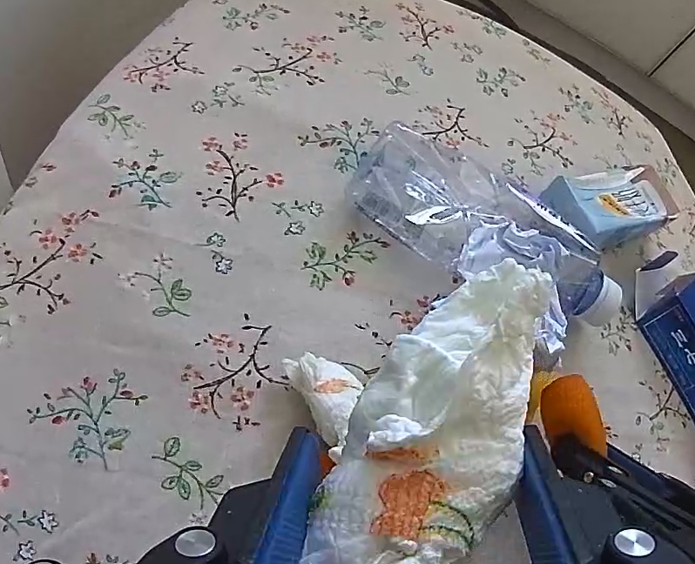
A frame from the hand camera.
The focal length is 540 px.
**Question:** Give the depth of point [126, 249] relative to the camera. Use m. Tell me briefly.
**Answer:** The z-distance from the camera to point [126, 249] is 0.259 metres.

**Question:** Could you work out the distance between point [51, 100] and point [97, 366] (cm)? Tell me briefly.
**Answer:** Straight-line distance, point [51, 100] to point [97, 366]: 36.2 centimetres.

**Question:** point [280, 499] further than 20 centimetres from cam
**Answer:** no

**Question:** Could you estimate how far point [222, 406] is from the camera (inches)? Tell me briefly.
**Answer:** From where the picture was taken, point [222, 406] is about 9.5 inches away.

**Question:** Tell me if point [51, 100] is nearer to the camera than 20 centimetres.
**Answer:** no

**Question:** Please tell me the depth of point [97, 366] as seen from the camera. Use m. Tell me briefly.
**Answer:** The distance from the camera to point [97, 366] is 0.232 metres.

